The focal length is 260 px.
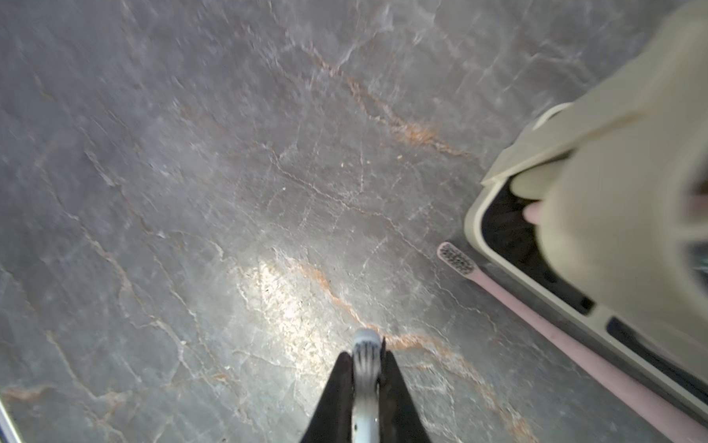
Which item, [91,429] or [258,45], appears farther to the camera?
[91,429]

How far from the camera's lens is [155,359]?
0.599ft

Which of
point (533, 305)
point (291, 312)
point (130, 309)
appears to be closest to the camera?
point (533, 305)

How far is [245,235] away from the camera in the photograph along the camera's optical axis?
171mm

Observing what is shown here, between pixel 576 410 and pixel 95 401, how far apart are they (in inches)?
11.90

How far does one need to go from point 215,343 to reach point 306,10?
0.205m

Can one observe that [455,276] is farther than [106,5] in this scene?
No

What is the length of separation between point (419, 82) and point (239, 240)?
0.142 m

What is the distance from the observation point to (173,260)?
0.180 meters

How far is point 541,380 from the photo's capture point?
0.463 feet

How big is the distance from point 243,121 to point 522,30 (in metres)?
0.172

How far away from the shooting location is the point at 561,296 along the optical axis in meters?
0.127

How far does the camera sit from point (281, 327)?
0.167 metres

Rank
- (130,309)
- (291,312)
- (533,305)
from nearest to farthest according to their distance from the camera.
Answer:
(533,305), (291,312), (130,309)

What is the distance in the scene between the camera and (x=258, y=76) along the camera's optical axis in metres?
0.170

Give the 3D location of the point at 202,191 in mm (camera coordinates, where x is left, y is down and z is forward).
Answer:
(99, -18, 177)

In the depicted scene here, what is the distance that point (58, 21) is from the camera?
198 mm

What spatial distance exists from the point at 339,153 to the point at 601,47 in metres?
0.152

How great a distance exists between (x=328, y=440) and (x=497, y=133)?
152 millimetres

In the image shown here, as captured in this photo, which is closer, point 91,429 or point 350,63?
point 350,63

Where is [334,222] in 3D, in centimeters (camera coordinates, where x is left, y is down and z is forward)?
(1.1, 0.0, 16.1)

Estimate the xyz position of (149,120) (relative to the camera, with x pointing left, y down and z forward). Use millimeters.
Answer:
(139, -64, 184)

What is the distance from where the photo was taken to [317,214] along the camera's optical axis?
163 millimetres
